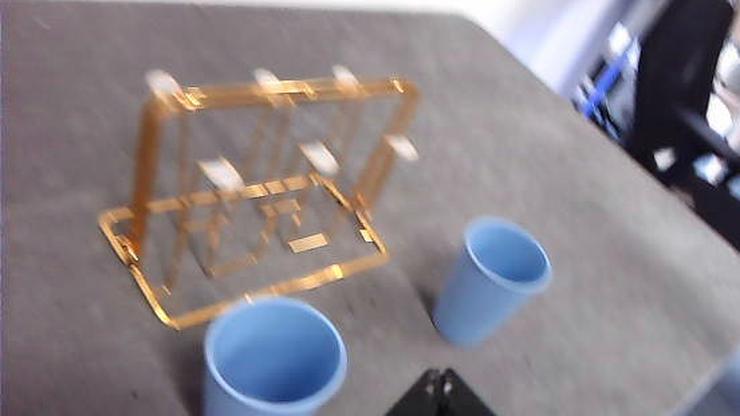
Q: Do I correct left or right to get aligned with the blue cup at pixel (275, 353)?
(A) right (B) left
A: (B) left
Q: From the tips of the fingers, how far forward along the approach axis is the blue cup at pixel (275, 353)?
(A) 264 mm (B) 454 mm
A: (A) 264 mm
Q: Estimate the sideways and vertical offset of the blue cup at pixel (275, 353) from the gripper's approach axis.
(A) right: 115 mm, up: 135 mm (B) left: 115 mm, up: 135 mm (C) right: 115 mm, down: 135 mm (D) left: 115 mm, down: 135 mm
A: (D) left: 115 mm, down: 135 mm
